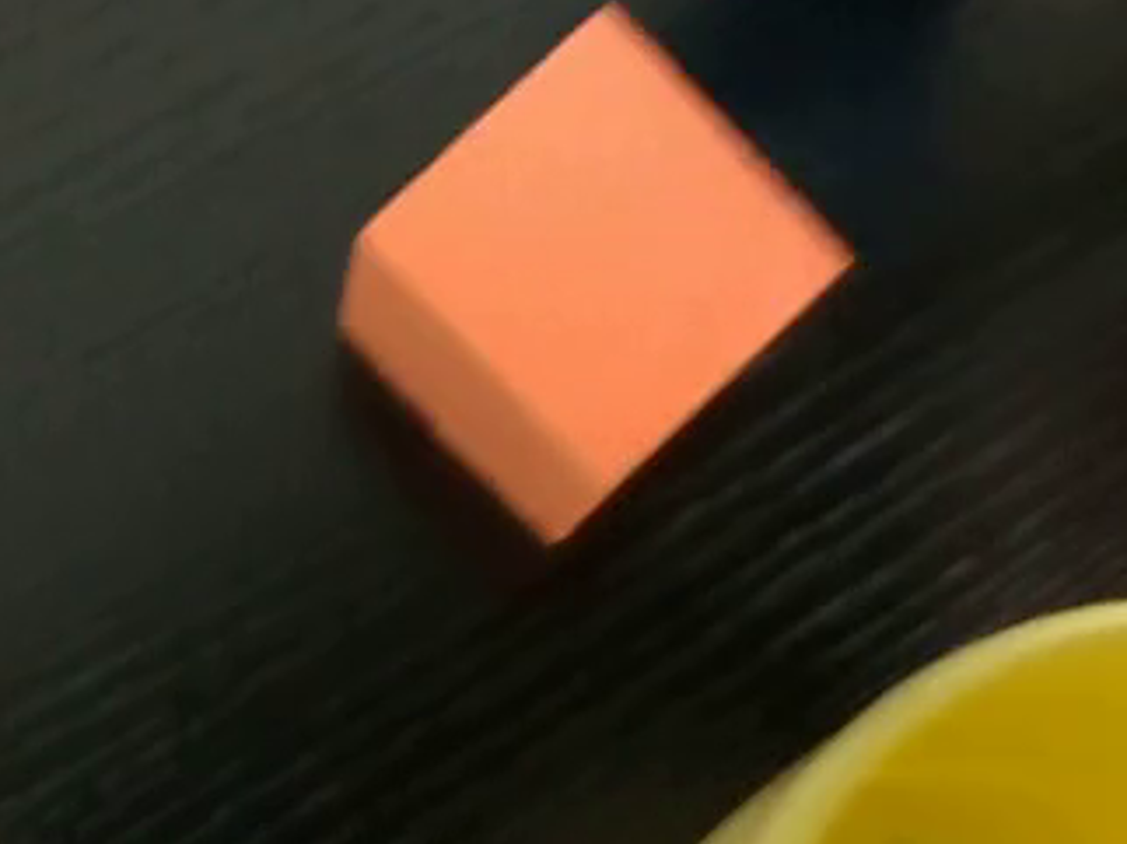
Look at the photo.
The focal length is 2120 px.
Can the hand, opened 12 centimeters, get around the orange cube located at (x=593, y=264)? yes
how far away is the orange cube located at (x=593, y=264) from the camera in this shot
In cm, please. 24.8
